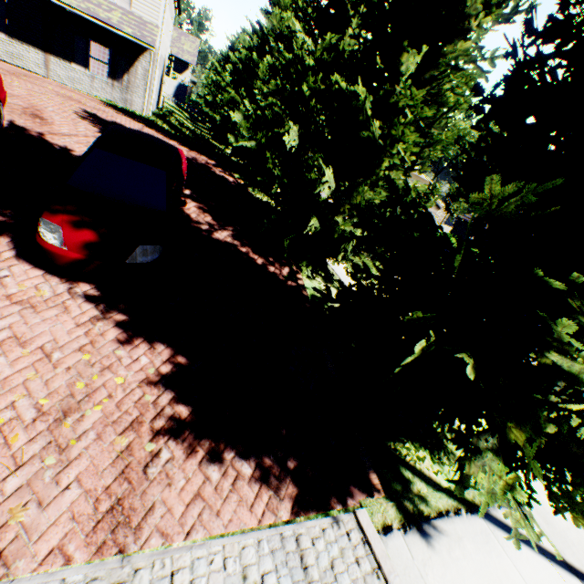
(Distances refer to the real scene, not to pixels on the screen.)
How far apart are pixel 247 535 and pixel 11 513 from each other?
90.6 inches

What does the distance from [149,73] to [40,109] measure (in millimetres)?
9304

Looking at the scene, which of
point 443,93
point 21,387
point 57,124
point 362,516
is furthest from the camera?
point 57,124

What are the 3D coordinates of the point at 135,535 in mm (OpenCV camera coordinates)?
(-1584, 2461, 2955)

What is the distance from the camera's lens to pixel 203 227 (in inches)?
306

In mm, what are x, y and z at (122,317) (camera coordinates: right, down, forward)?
(-2749, 408, 4742)

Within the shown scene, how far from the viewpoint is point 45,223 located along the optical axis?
175 inches

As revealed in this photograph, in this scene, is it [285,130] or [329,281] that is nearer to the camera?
[329,281]

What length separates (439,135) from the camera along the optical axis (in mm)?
7648

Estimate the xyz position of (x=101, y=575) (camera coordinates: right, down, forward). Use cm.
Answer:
(-173, 258, 265)

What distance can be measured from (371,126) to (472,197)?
5831mm

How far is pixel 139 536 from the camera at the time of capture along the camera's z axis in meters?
2.96

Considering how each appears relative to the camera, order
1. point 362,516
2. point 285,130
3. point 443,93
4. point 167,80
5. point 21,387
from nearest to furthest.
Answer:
1. point 21,387
2. point 362,516
3. point 443,93
4. point 285,130
5. point 167,80

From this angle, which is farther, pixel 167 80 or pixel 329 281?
pixel 167 80

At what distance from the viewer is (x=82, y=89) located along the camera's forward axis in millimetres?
16188

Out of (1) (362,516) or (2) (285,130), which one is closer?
(1) (362,516)

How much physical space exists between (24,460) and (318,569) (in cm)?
339

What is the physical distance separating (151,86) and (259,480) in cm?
2095

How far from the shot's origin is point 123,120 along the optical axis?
12461 mm

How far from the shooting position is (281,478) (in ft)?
13.0

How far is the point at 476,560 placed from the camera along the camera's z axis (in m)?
4.00

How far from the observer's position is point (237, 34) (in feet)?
115

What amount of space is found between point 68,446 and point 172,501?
4.26 feet
